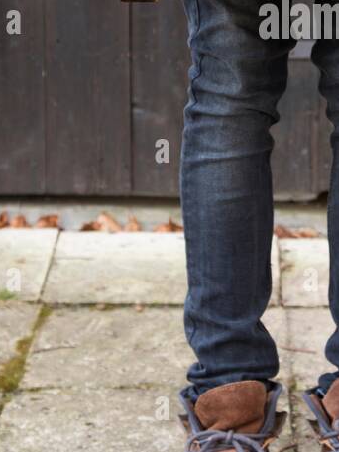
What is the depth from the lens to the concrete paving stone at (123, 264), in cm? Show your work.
Edges: (49, 267), (185, 269)
Actual span across the line of sight ~ 33.5 cm
Span in pixels = sqrt((185 - 49)**2 + (269 - 267)**2) = 136 px
Focal length ~ 1510 px
Depth = focal length * actual span / span in pixels = 1510 * 33.5 / 136 = 371.9 cm
